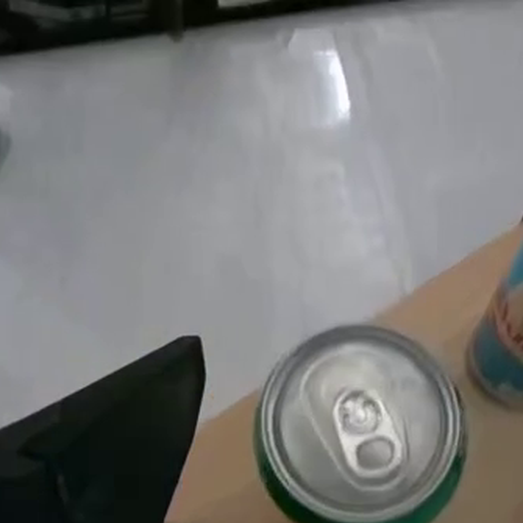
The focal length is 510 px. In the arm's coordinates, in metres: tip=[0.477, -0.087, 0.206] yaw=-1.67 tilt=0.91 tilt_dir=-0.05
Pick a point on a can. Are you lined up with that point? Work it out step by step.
Can: pixel (361, 442)
Spot straight below the gripper: (384, 417)
Gap right in the image ≈ -0.007 m
Gap up in the image ≈ -0.007 m
Image right, in the arm's axes = (cos(yaw), sin(yaw)) = (cos(-1.67), sin(-1.67)) = (-0.099, -0.995)
Image up, in the arm's axes = (-sin(yaw), cos(yaw)) = (0.995, -0.099)
Move = gap right × image right + gap up × image up = -0.007 × (-0.099, -0.995) + (-0.007) × (0.995, -0.099) = (-0.006, 0.008) m
Target = tip + move = (0.477, -0.087) + (-0.006, 0.008) = (0.471, -0.079) m
Length of the move = √((-0.006)² + 0.008²) = 0.010 m
Lined up (within 0.02 m)? 0.010 < 0.02, so yes
